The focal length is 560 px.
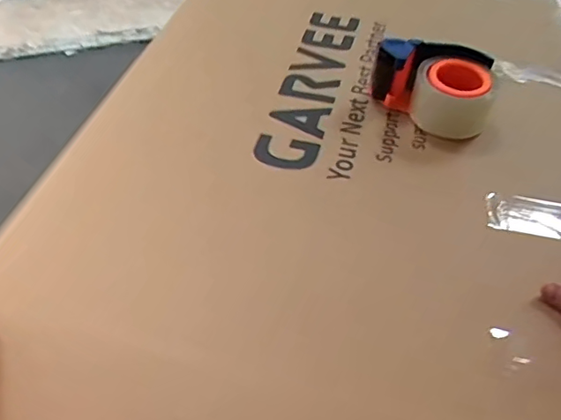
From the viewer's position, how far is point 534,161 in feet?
2.184

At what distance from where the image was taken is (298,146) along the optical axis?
0.657 m

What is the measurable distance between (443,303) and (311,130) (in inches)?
9.96

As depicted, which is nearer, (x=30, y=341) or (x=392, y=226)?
(x=30, y=341)

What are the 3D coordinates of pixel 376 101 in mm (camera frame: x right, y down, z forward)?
(122, -138, 720)

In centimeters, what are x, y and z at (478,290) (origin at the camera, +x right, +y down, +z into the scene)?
(20.4, 8.3, 58.2)

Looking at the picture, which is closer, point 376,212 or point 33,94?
point 376,212

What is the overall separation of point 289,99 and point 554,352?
41.6 centimetres

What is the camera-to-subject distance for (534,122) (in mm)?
690

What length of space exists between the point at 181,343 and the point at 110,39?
868mm

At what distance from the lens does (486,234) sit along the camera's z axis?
1.969 feet

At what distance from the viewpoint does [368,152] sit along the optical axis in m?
0.654

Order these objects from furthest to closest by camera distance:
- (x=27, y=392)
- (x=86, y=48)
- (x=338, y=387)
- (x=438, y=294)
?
(x=86, y=48), (x=438, y=294), (x=338, y=387), (x=27, y=392)

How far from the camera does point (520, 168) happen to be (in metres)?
0.655

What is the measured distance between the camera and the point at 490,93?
26.05 inches

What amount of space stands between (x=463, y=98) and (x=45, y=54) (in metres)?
0.824

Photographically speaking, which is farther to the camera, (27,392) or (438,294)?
(438,294)

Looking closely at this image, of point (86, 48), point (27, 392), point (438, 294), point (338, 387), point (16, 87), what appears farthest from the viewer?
point (86, 48)

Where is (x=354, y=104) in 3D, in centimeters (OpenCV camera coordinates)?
(9.4, -13.4, 71.7)

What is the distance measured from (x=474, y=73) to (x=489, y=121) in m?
0.059

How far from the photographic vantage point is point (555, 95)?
2.445 feet

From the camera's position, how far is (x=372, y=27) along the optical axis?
0.865 metres

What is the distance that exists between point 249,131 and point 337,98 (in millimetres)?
123
